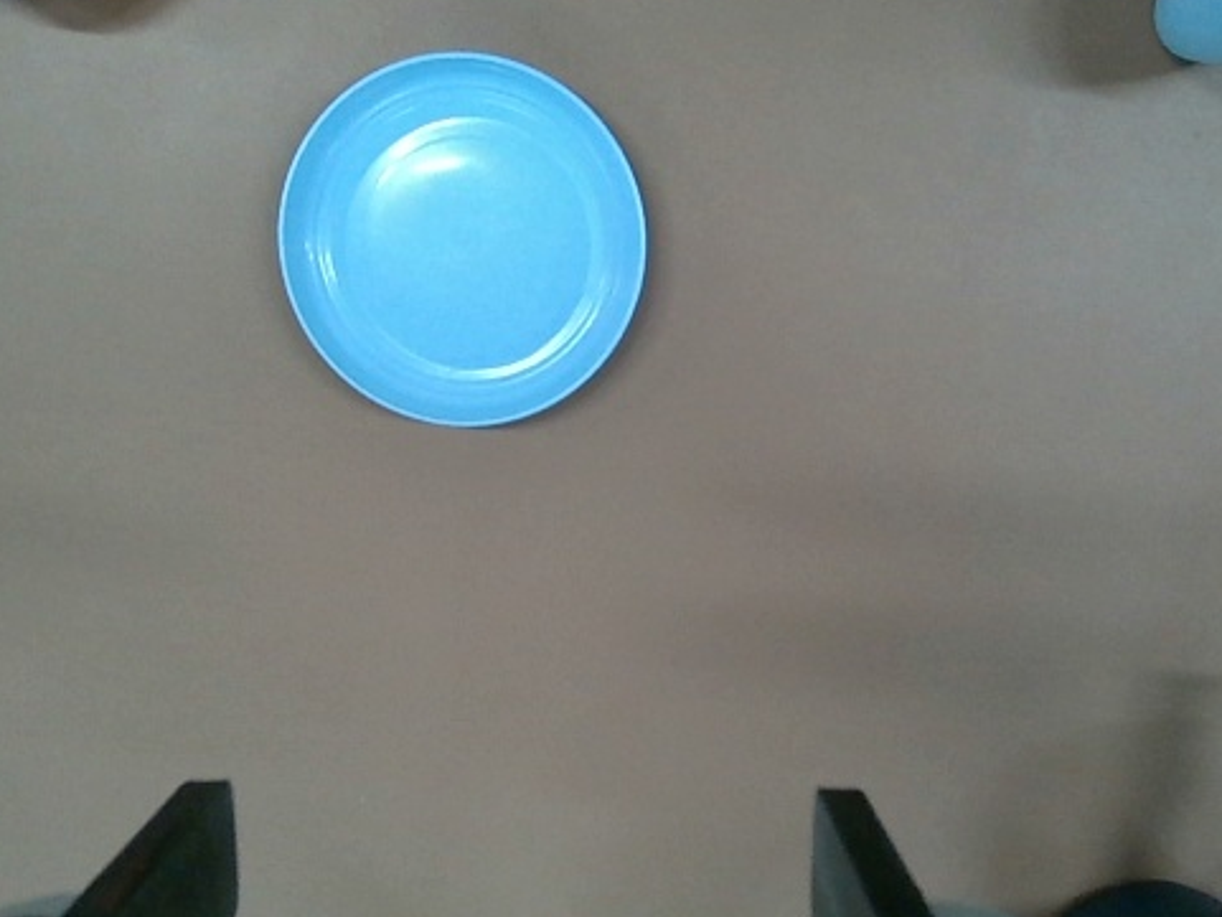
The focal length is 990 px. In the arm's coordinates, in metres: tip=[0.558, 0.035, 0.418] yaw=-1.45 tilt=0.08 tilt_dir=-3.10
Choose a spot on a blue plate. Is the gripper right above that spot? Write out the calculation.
Blue plate: pixel (466, 240)
Spot straight below the gripper: (576, 415)
Error right in the image ≈ -0.060 m
Error up in the image ≈ 0.101 m
Image right, in the arm's axes = (cos(yaw), sin(yaw)) = (cos(-1.45), sin(-1.45)) = (0.121, -0.993)
Image up, in the arm's axes = (-sin(yaw), cos(yaw)) = (0.993, 0.121)
Move = error right · image right + error up · image up = -0.060 · (0.121, -0.993) + 0.101 · (0.993, 0.121) = (0.093, 0.072) m
New position = tip + move = (0.558, 0.035) + (0.093, 0.072) = (0.651, 0.107) m
Length of the move = √(0.093² + 0.072²) = 0.118 m
Lined up (within 0.02 m)? 0.118 ≥ 0.02, so no
